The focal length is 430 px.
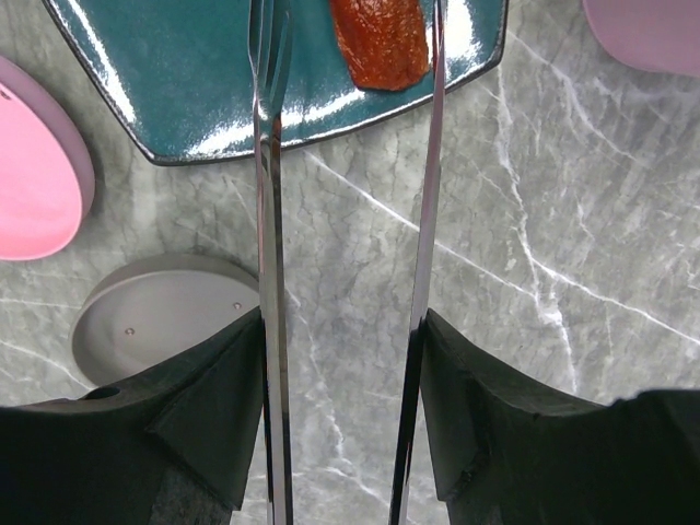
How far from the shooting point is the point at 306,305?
10.81 inches

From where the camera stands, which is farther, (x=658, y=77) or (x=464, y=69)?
(x=658, y=77)

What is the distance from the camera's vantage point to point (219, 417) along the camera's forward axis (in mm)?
92

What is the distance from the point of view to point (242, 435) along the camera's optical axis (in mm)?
109

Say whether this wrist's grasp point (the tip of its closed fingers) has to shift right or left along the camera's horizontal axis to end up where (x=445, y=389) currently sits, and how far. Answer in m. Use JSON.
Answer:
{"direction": "right", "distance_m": 0.024}

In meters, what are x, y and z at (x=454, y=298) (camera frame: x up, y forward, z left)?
(-0.024, 0.277, -0.062)

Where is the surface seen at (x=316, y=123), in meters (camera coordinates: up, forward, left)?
(0.064, 0.200, 0.019)

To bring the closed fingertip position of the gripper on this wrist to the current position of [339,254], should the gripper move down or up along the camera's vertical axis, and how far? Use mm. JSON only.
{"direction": "up", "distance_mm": 22}

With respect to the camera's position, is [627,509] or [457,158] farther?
[457,158]

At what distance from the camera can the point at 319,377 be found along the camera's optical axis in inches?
12.04

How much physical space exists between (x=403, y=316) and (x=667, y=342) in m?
0.195

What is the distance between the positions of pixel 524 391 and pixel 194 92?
0.603 ft

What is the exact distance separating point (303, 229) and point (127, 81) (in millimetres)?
111

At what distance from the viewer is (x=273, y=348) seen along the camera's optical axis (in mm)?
141

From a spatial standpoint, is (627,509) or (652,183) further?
(652,183)

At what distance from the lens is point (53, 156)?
21.0cm

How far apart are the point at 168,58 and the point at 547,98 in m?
0.182

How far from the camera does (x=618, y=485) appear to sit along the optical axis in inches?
1.43

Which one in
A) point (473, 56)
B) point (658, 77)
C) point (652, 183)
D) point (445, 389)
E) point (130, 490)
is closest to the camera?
point (130, 490)

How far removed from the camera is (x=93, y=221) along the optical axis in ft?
0.784

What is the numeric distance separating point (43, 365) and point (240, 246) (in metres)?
0.170

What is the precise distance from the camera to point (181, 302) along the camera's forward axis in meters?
0.261

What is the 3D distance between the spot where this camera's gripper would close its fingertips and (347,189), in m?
0.105

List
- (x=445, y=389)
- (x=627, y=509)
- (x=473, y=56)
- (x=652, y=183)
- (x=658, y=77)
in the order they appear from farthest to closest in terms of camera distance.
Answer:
(x=652, y=183), (x=658, y=77), (x=473, y=56), (x=445, y=389), (x=627, y=509)

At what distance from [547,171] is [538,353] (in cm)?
13.6

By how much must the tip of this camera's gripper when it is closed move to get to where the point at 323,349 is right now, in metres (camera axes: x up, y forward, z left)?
(-0.042, 0.144, 0.018)

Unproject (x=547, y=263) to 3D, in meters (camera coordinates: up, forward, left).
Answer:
(-0.002, 0.267, -0.118)
